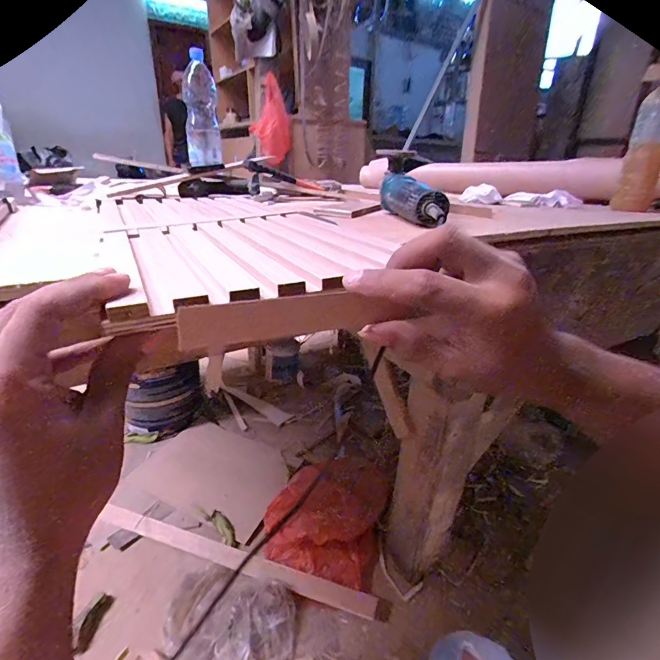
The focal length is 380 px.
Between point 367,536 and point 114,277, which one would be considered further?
point 367,536

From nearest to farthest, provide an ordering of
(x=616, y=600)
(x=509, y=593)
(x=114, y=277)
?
(x=114, y=277)
(x=616, y=600)
(x=509, y=593)

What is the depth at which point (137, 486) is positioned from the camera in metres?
1.204

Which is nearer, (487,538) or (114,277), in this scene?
(114,277)

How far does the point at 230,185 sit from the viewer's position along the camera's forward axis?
95.6cm

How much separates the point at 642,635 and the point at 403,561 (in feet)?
1.673

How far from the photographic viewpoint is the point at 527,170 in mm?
1345

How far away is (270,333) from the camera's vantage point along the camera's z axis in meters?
0.214

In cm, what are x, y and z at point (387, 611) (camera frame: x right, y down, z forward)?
(13.3, 65.7, 88.6)

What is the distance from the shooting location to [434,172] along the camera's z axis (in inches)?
61.48

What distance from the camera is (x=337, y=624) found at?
2.778ft

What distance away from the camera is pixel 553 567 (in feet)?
3.059

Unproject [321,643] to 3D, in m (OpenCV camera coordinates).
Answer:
(-0.018, 0.672, 0.815)

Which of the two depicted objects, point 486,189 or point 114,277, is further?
point 486,189

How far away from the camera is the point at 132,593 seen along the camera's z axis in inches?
34.66

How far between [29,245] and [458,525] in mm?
1129

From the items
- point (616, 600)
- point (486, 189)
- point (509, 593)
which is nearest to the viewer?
point (616, 600)

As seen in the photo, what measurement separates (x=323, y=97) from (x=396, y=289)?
280.4cm

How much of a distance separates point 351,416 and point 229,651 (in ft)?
2.665

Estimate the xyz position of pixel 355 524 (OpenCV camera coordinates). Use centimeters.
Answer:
(6.7, 52.2, 101.9)

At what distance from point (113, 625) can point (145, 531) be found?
0.720ft

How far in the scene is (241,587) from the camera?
854 mm

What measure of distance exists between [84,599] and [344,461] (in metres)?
0.702
